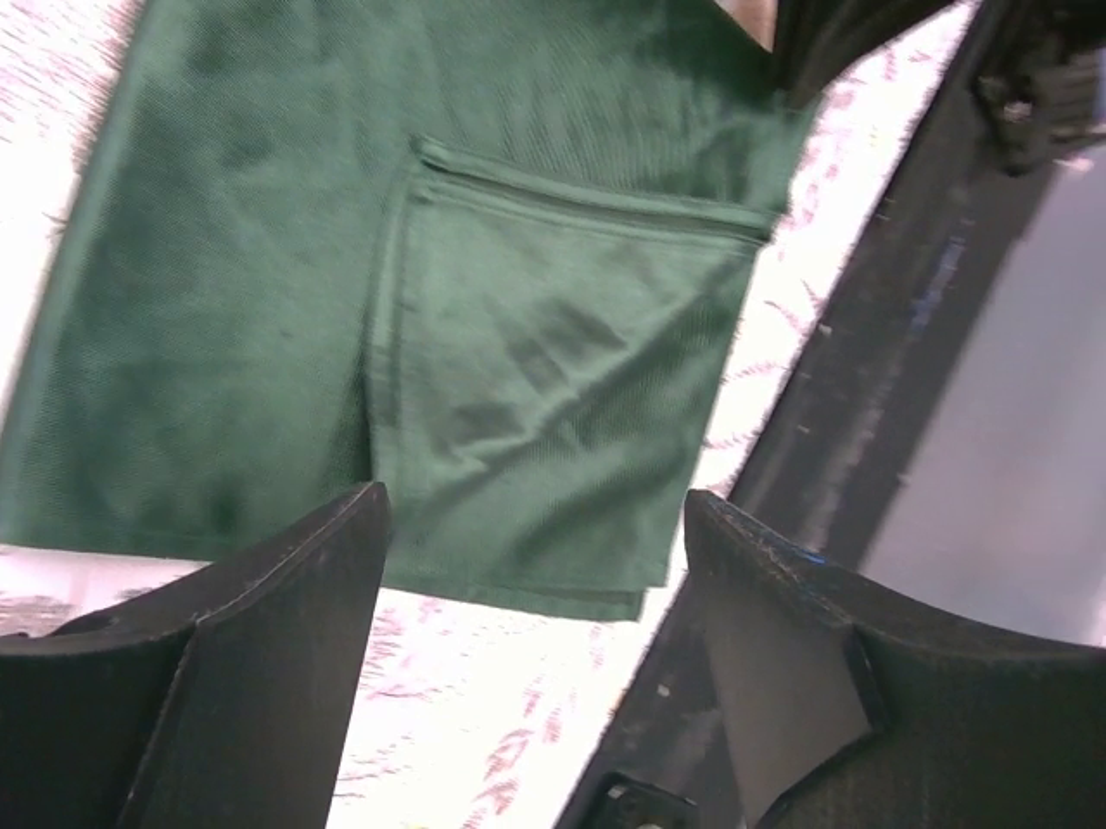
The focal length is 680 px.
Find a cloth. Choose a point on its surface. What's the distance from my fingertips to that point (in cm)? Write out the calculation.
Where the fingertips would meet: pixel (532, 502), depth ≈ 14.9 cm
Cloth: pixel (424, 249), depth ≈ 21.8 cm
Forward = object depth - fingertip depth = 21.8 - 14.9 = 6.9 cm
Right of the fingertips ≈ -3.6 cm
Down from the fingertips ≈ -7.3 cm
Total distance = √(forward² + right² + down²) = √(6.9² + (-3.6)² + (-7.3)²) = 10.7 cm
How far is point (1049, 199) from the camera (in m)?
0.442
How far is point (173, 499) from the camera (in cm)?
19.0
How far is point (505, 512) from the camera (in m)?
0.247
